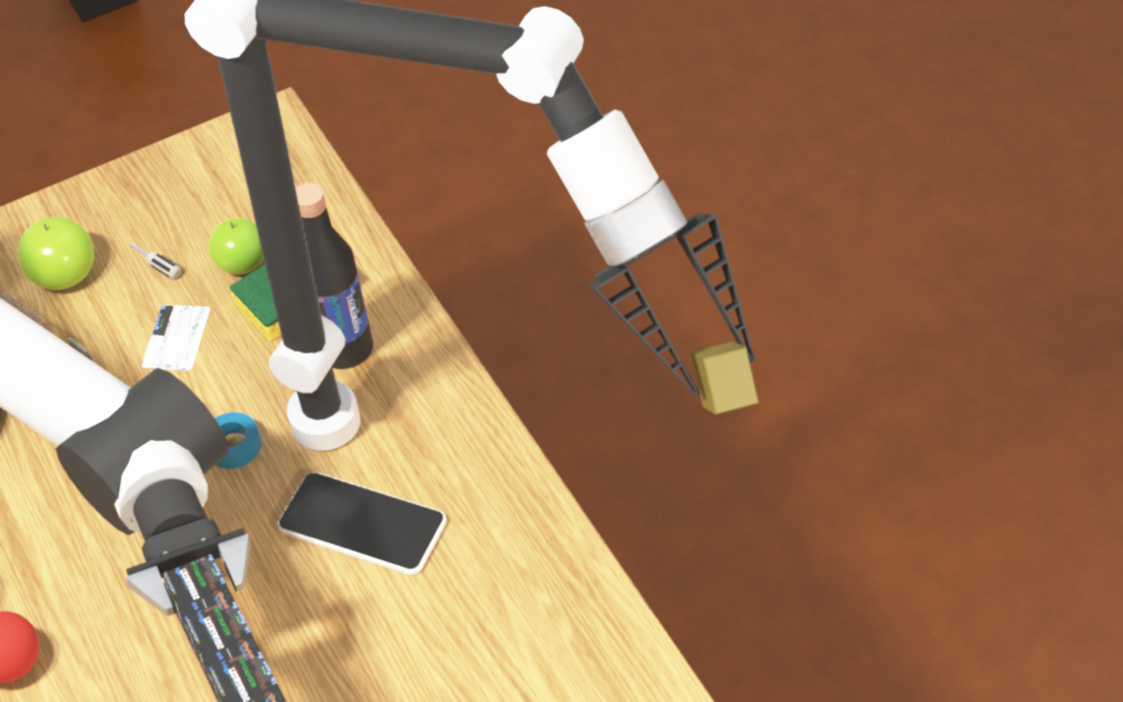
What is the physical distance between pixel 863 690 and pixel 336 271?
1.07m

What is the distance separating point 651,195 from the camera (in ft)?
5.20

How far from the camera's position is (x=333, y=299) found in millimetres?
1939

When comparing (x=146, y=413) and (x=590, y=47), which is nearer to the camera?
(x=146, y=413)

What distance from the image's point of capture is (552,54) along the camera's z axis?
156.2 cm

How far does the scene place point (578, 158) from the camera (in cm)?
157.2

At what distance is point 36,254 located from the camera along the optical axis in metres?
2.07

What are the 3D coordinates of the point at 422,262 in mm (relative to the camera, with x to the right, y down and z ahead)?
(-224, -142, 3144)

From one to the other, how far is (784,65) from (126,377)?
5.467ft

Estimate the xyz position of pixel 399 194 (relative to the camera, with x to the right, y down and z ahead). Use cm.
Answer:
(-26.9, -26.0, 324.4)

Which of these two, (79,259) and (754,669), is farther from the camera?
(754,669)

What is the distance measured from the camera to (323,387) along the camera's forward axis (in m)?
1.90

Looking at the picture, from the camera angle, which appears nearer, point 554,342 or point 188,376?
point 188,376

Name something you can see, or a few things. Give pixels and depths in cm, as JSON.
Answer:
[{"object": "block", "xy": [725, 377], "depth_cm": 161.1}]

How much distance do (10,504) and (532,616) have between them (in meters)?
0.55

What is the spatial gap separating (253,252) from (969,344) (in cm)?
129.6

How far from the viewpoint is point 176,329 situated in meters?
2.07

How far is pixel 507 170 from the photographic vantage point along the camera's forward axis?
326.2cm
